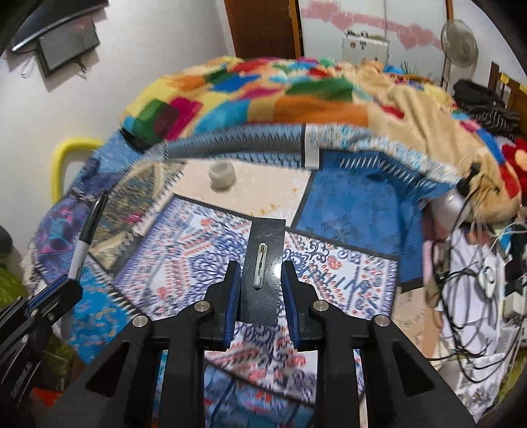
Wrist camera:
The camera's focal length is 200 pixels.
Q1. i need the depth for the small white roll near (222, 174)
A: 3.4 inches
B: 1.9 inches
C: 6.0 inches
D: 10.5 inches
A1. D

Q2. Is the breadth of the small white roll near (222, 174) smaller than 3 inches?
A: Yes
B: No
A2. A

